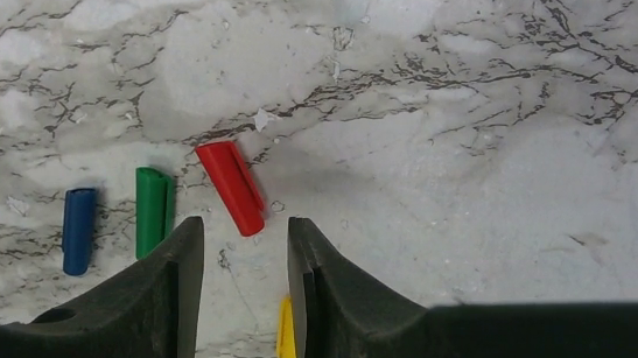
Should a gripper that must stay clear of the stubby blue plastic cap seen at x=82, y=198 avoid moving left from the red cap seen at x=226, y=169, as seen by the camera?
yes

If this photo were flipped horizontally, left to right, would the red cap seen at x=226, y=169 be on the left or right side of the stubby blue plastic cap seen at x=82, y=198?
left

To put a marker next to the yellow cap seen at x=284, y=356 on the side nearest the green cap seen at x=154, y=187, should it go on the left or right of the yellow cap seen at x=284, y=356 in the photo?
left

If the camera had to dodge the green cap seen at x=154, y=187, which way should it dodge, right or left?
right

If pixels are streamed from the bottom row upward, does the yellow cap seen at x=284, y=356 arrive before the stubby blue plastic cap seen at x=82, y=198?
yes

